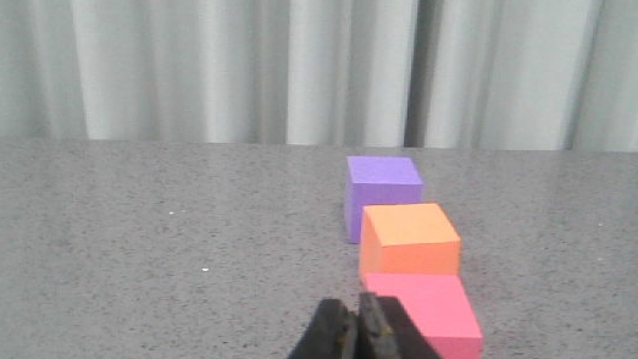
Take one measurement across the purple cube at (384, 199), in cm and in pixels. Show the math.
Physical span ~ 6.5 cm
Endpoints: (345, 199), (421, 199)
Span in the image = 421 - 345 = 76 px
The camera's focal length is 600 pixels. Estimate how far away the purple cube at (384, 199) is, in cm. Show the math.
Distance from the camera = focal length * physical span / span in the image = 600 * 6.5 / 76 = 51.3 cm
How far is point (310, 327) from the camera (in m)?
0.11
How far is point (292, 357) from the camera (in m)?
0.10
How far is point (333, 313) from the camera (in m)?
0.11
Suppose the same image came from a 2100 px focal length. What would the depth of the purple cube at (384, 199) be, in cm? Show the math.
Distance from the camera = focal length * physical span / span in the image = 2100 * 6.5 / 76 = 179.6 cm
